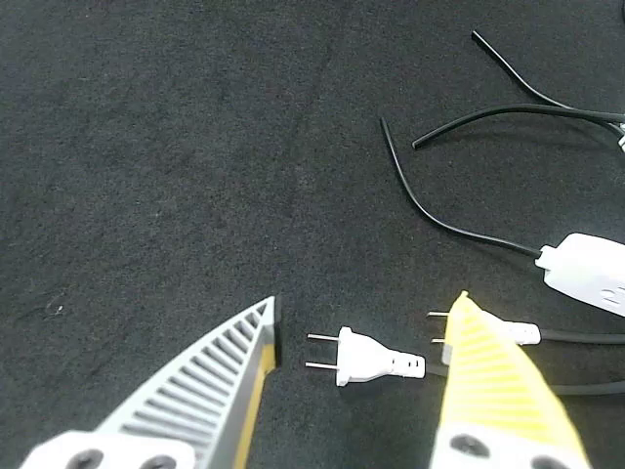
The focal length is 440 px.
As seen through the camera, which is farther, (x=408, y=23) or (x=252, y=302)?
(x=408, y=23)

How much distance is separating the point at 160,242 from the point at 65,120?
0.320 ft

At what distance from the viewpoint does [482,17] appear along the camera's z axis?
1.045 feet

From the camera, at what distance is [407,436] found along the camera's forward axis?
0.608ft

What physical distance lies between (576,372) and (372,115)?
0.558ft

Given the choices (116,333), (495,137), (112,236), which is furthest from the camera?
(495,137)

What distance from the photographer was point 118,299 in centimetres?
20.5

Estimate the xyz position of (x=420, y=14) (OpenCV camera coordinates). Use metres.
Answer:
(0.084, -0.153, 0.315)

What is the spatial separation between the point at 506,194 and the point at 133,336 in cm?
20.5

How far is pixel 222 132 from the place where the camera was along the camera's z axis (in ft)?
0.836

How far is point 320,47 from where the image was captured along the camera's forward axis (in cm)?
29.3

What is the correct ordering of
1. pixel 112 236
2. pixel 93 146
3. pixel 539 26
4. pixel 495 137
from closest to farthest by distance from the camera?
pixel 112 236
pixel 93 146
pixel 495 137
pixel 539 26

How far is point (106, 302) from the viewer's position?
20.4 centimetres

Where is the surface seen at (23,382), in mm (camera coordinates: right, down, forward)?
(-116, 64, 186)

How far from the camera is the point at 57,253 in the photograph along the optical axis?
0.701 ft

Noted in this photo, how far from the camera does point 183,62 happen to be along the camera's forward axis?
279 millimetres

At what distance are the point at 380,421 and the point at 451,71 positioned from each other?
22.0 centimetres

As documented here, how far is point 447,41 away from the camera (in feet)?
0.996

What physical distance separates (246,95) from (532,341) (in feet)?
0.664

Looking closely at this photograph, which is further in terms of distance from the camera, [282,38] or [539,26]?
[539,26]

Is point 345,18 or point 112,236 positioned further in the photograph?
point 345,18

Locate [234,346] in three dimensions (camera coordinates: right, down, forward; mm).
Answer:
(-16, 28, 108)

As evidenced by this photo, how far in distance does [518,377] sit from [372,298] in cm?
11.5
